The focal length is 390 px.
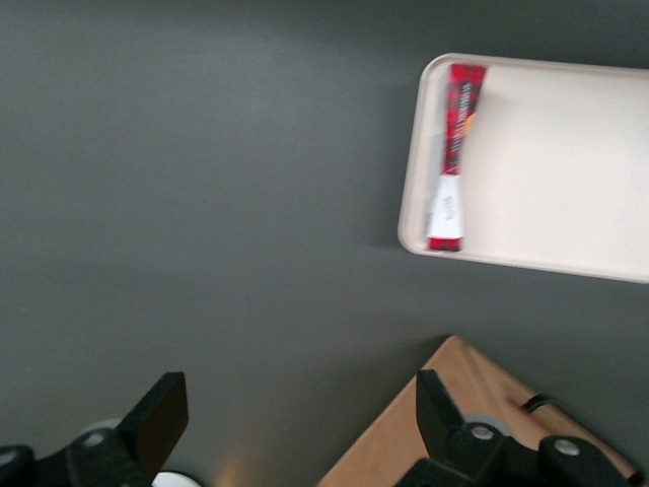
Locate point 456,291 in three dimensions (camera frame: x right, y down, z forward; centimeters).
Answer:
(19.1, 6.3, 58.1)

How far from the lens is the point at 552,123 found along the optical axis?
51.7 cm

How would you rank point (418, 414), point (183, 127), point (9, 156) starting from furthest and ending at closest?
1. point (9, 156)
2. point (183, 127)
3. point (418, 414)

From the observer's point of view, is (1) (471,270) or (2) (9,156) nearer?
(1) (471,270)

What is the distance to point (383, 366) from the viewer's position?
61.9 centimetres

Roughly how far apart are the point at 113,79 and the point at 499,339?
2.251 feet

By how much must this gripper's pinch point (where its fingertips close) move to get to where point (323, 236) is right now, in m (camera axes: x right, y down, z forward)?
(0.007, -0.070, 0.420)

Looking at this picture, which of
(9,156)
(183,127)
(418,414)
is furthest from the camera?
(9,156)

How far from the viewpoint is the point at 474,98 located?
441mm

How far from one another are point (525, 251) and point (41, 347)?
80.9cm

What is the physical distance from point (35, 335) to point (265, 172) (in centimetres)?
50.1

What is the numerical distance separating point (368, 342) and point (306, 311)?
10.7 centimetres

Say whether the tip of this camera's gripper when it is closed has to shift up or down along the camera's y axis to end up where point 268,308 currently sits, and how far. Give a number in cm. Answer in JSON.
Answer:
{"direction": "down", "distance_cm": 4.2}

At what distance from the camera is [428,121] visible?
53.2 cm

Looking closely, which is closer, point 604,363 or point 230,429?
point 604,363

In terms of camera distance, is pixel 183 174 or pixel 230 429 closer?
pixel 183 174

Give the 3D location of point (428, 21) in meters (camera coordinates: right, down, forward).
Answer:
(0.131, -0.294, 0.507)

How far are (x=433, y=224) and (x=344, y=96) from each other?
8.36 inches

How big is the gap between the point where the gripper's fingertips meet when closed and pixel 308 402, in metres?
0.53

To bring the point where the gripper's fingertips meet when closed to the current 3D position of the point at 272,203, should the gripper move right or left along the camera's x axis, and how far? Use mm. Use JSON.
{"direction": "left", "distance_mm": 69}

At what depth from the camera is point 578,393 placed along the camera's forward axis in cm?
59.5

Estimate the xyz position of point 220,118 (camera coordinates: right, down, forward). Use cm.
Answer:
(-15.3, -18.7, 56.2)

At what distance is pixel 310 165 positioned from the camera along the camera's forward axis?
1.848 ft

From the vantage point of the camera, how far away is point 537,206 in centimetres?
54.1

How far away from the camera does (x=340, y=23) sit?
51.9 centimetres

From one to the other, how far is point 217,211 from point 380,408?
405mm

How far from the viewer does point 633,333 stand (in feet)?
1.86
